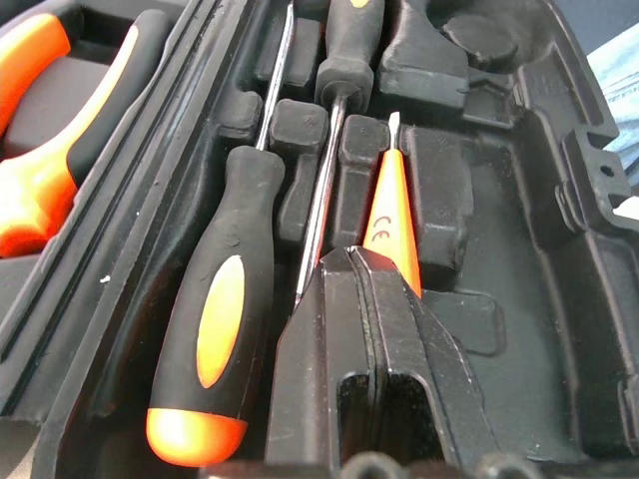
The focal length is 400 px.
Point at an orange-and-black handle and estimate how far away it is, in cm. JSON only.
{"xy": [210, 364], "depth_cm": 8.2}
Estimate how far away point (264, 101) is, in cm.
14.5
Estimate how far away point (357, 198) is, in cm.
11.9
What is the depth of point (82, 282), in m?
0.09
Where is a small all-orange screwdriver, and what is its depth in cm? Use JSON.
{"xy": [389, 237], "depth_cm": 10.7}
